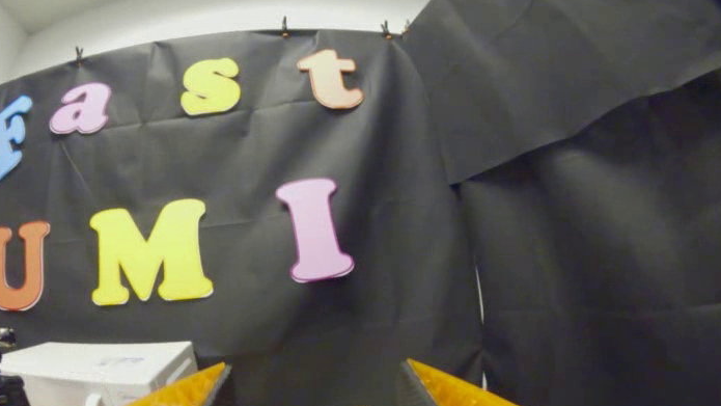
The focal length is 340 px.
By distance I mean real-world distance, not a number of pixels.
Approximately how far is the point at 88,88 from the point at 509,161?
1.320 metres

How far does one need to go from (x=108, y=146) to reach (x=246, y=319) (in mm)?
710

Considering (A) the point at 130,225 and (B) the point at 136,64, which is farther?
(B) the point at 136,64

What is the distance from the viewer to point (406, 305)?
86.8cm

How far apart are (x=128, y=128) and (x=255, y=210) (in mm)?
512

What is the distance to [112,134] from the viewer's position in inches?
31.13

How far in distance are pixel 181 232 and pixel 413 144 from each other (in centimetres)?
72.9

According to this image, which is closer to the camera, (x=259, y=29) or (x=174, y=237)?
(x=174, y=237)

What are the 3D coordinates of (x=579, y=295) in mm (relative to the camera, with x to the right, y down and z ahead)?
(504, 209, 605)

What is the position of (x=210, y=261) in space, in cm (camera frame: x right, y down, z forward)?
(-38.2, 16.5, 77.7)

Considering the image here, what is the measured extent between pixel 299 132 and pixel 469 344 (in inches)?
33.94

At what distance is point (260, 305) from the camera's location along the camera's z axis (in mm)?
765

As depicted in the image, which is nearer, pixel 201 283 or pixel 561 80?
pixel 561 80

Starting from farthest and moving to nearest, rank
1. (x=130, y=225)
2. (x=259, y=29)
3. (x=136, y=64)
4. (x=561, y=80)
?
1. (x=259, y=29)
2. (x=136, y=64)
3. (x=130, y=225)
4. (x=561, y=80)

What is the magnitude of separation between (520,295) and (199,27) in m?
1.506

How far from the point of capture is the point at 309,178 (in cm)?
90.1

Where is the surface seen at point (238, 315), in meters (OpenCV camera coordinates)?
(-0.300, 0.316, 0.745)

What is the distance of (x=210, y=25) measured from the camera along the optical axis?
1.066 m

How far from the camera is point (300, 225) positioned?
2.800 ft

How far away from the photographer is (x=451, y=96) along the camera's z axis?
0.974 meters

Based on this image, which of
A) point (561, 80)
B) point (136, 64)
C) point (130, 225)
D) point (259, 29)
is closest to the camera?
point (561, 80)

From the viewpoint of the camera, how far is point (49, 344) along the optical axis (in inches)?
19.40

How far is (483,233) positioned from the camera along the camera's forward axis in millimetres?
895
